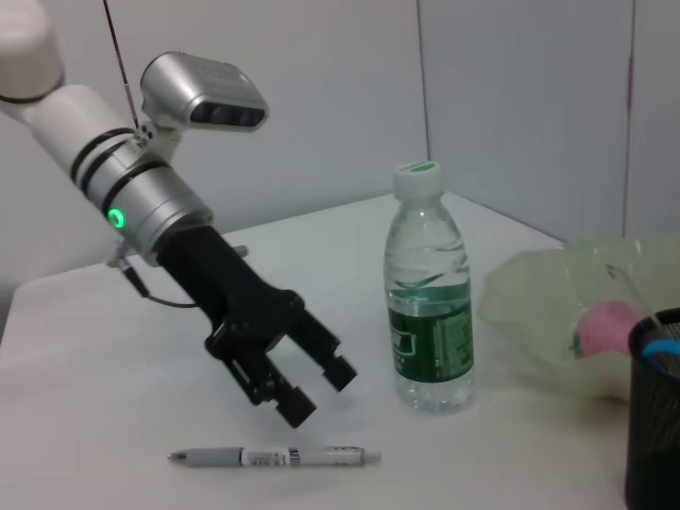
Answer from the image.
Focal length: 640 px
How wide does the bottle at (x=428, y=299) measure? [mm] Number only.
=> 57
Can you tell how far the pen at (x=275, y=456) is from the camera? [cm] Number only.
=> 43.6
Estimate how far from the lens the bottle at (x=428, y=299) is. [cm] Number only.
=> 42.8
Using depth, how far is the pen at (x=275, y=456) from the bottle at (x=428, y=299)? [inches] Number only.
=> 5.8
